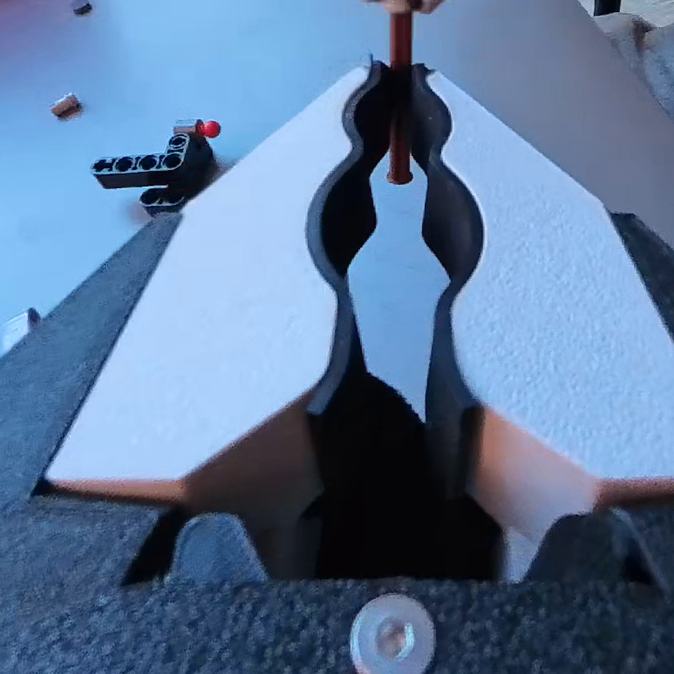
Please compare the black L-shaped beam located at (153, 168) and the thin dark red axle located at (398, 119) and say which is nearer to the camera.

The thin dark red axle.

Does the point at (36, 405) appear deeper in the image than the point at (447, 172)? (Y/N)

N.

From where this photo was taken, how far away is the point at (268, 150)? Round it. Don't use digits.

Eleven centimetres.

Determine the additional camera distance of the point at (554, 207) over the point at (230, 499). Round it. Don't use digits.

Two centimetres.

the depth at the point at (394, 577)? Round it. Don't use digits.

Seventeen centimetres.

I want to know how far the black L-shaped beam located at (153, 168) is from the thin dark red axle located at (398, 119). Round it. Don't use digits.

Twelve centimetres.

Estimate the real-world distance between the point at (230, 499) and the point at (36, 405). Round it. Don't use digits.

Two centimetres.

